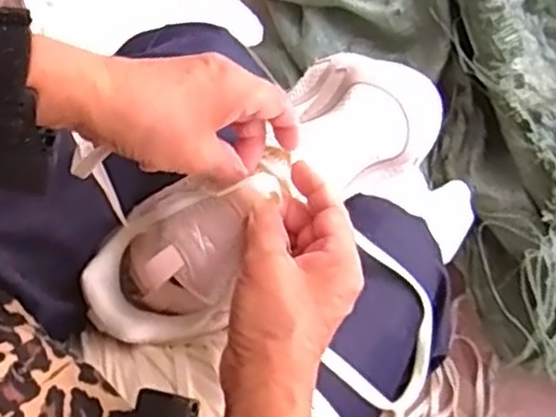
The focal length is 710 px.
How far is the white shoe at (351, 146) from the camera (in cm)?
45.1
